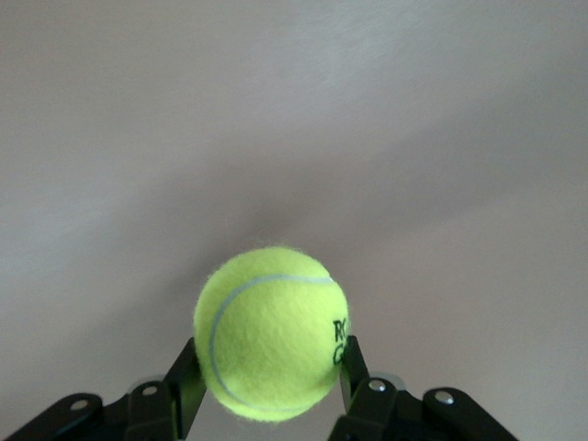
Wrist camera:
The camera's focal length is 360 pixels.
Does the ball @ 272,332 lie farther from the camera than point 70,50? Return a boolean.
False
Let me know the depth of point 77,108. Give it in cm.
Its depth is about 24.7 cm.
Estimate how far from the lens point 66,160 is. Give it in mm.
Estimated at 257 mm.
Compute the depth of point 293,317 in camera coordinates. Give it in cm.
Somewhere near 12.5 cm.
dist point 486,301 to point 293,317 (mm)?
My estimate is 230 mm.
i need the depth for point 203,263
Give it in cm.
I'd estimate 28.0 cm.
